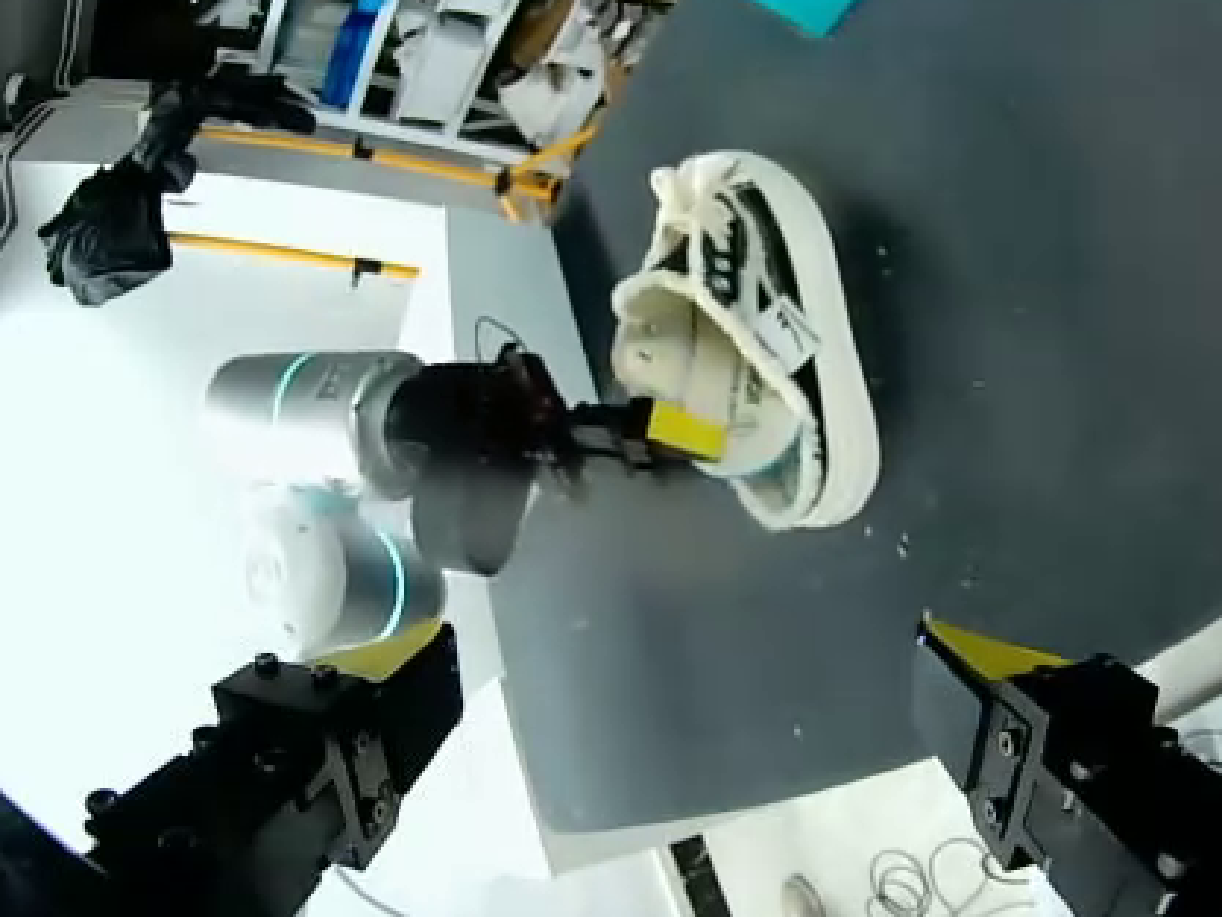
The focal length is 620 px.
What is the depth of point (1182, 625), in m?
0.182
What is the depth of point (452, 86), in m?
2.007
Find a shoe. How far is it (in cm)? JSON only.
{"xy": [798, 467], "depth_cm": 30.7}
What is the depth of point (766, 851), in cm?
133.5
